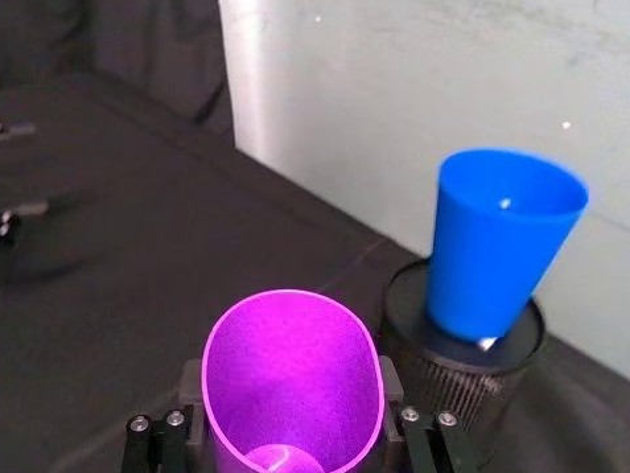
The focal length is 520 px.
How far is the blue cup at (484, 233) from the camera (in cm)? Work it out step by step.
True span ≈ 9.8 cm
Endpoints: (432, 319), (533, 155)
Apparent span = sqrt((533 - 432)^2 + (319 - 155)^2) = 193 px
Distance from the camera = focal length * true span / apparent span = 520 * 9.8 / 193 = 26.4 cm
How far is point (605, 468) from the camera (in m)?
0.305
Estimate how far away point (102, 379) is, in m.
0.361
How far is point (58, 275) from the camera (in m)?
0.446
